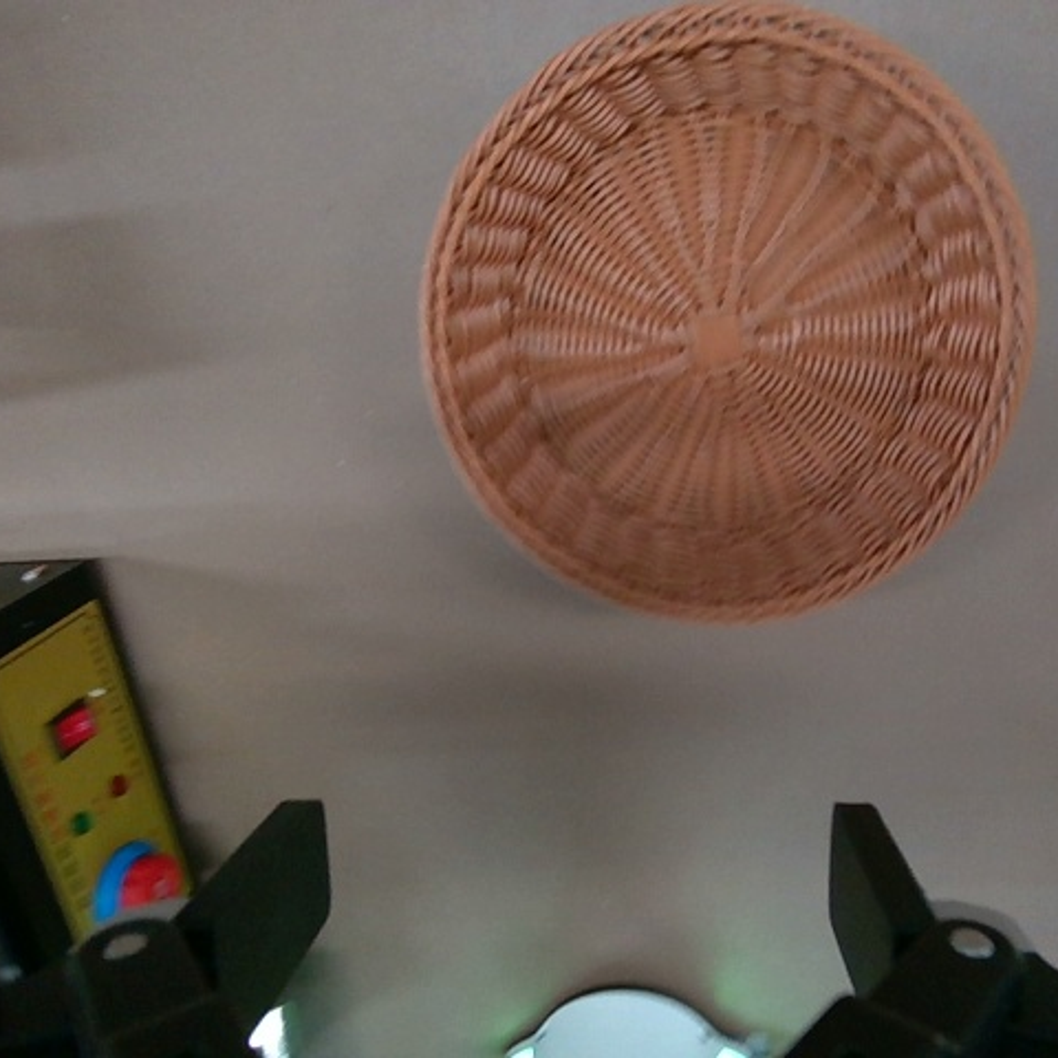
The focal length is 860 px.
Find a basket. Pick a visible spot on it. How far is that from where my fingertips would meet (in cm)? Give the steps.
Where the fingertips would meet: at (586, 814), depth: about 16.3 cm
Basket: at (728, 285), depth: about 43.8 cm
Ahead = object depth - fingertip depth = 43.8 - 16.3 = 27.5 cm
Right of the fingertips: about 5.2 cm
Down from the fingertips: about -18.3 cm
Total distance = sqrt(ahead^2 + right^2 + down^2) = sqrt(27.5^2 + 5.2^2 + (-18.3)^2) = 33.4 cm
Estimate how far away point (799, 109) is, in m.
0.400
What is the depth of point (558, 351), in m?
0.458
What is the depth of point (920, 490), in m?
0.444
